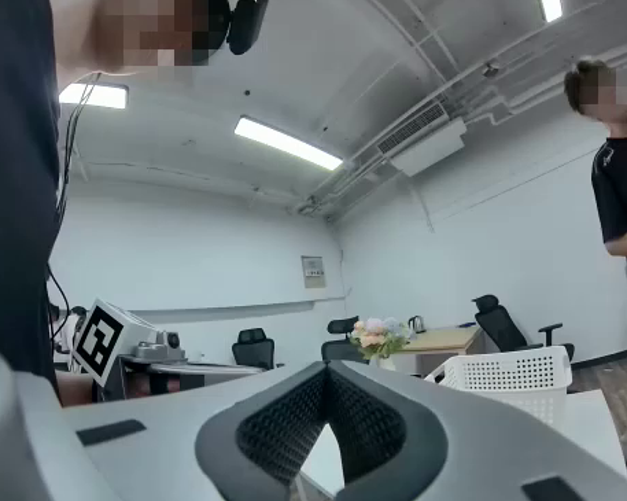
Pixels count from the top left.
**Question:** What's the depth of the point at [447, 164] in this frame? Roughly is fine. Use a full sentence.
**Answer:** The point at [447, 164] has a depth from the camera of 96 inches.

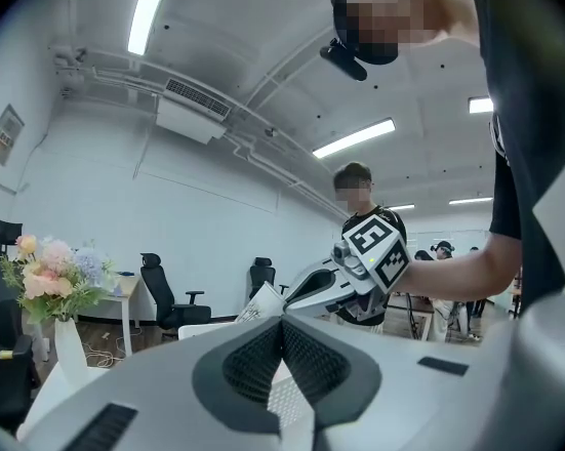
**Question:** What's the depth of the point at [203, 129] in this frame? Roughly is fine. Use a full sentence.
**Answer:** The point at [203, 129] has a depth from the camera of 76 inches.

